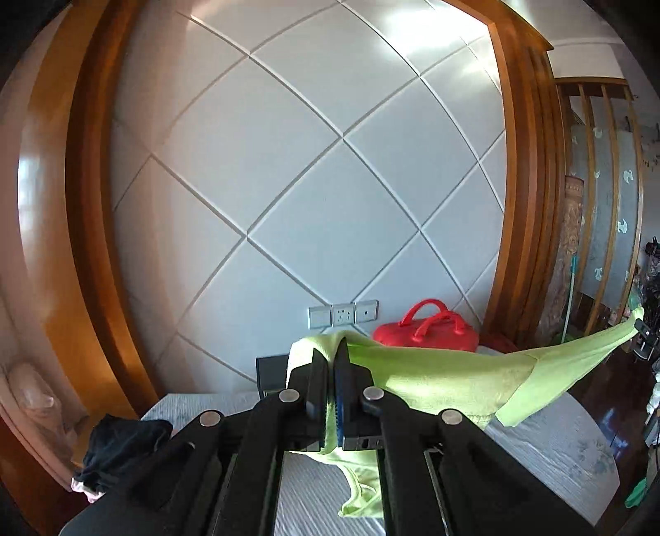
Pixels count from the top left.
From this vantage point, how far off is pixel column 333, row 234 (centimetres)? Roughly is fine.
Somewhere near 81 cm.
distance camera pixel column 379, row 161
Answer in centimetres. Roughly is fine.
Depth: 76 cm.
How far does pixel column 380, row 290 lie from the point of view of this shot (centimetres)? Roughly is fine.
About 92 cm from the camera.
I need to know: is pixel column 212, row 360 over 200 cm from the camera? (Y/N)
N
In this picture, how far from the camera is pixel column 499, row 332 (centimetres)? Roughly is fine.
Around 106 cm.
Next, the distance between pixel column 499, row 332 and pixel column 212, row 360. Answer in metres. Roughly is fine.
1.33 m
